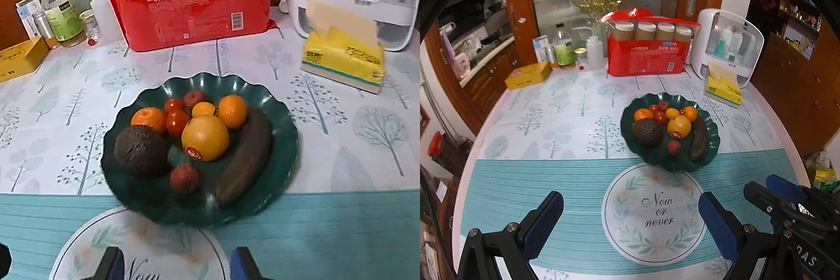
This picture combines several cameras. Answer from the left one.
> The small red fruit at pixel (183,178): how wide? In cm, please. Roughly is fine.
That'd be about 3 centimeters.
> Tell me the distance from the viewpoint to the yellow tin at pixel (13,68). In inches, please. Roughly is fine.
Around 23 inches.
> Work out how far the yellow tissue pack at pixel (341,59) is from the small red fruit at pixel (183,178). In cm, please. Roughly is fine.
It comes to 30 centimeters.
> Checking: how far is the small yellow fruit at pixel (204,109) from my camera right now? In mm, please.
I'd estimate 357 millimeters.
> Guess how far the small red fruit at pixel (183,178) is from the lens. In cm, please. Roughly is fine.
31 centimeters or so.
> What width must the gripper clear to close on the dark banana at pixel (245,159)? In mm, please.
It measures about 37 millimeters.
